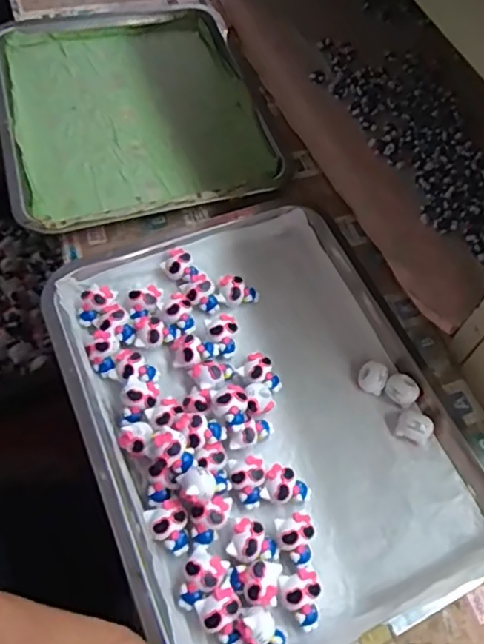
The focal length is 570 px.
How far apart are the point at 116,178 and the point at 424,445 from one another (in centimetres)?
37.8

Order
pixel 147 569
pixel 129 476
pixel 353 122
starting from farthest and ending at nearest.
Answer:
pixel 353 122
pixel 129 476
pixel 147 569

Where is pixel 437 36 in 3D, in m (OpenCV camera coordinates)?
(0.242, -0.354, 0.671)

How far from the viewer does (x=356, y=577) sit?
392 mm

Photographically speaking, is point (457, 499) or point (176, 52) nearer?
point (457, 499)

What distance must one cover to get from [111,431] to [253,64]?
45.4cm

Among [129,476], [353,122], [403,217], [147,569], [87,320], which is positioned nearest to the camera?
[147,569]

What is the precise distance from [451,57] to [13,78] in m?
0.498

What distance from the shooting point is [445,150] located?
0.562 meters

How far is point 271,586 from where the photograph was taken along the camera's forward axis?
0.373 metres

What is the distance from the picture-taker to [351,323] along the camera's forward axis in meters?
0.481

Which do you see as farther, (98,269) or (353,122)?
(353,122)

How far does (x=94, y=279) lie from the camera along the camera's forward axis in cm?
48.8

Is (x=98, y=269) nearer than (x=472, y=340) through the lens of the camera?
No

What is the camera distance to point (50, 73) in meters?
0.634

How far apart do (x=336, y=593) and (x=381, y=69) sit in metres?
0.538

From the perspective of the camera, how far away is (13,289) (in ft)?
2.287

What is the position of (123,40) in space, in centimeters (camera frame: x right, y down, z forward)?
(-13.9, -33.3, 67.3)

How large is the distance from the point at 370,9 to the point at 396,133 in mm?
238

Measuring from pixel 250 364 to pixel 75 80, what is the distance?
0.400 meters

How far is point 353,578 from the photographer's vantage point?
392mm

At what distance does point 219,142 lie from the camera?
1.892 feet

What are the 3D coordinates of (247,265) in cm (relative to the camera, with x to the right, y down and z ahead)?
(0.6, -5.1, 51.0)
